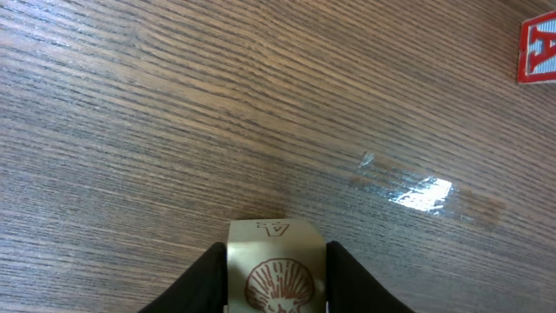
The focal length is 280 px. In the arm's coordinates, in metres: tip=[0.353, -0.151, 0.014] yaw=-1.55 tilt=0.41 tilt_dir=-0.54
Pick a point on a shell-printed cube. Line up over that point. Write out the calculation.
Shell-printed cube: at (271, 252)
Spot straight below the gripper: (276, 257)
Gap right in the image ≈ -0.004 m
Gap up in the image ≈ 0.006 m
Image right, in the arm's axes = (cos(yaw), sin(yaw)) = (cos(-1.55), sin(-1.55)) = (0.021, -1.000)
Image up, in the arm's axes = (-sin(yaw), cos(yaw)) = (1.000, 0.021)
Move = gap right × image right + gap up × image up = -0.004 × (0.021, -1.000) + 0.006 × (1.000, 0.021) = (0.006, 0.004) m
New position = tip + move = (0.353, -0.151) + (0.006, 0.004) = (0.359, -0.147) m
Distance to move = √(0.006² + 0.004²) = 0.007 m
Lined up before the move (within 0.02 m)? 0.007 < 0.02, so yes
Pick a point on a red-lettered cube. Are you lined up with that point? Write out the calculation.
Red-lettered cube: at (538, 48)
Spot straight below the gripper: (276, 257)
Gap right in the image ≈ 0.127 m
Gap up in the image ≈ 0.080 m
Image right, in the arm's axes = (cos(yaw), sin(yaw)) = (cos(-1.55), sin(-1.55)) = (0.021, -1.000)
Image up, in the arm's axes = (-sin(yaw), cos(yaw)) = (1.000, 0.021)
Move = gap right × image right + gap up × image up = 0.127 × (0.021, -1.000) + 0.080 × (1.000, 0.021) = (0.083, -0.125) m
New position = tip + move = (0.353, -0.151) + (0.083, -0.125) = (0.436, -0.276) m
Distance to move = √(0.083² + (-0.125)²) = 0.150 m
Lined up (within 0.02 m)? 0.150 ≥ 0.02, so no
